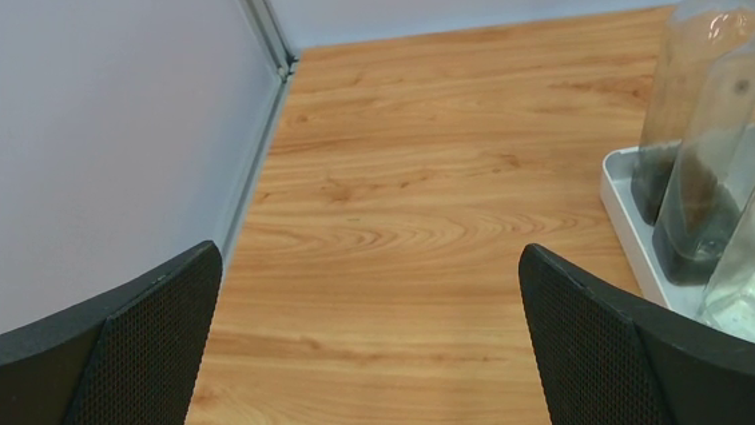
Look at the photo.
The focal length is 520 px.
- Along the line the hand is pointing, how far ahead of the fingertips does the white divided plastic tray near (634,234) lie? (Unit: millimeters) Use a full sentence.
- Measured along the approach axis, the fingertips are short of the white divided plastic tray near (634,234) by 159 mm.
- How far do I shift left or right to line up with the white divided plastic tray near (634,234)? (Unit: millimeters) Use a full sentence.
- The off-center distance of the white divided plastic tray near (634,234) from the gripper centerline is 208 mm to the right.
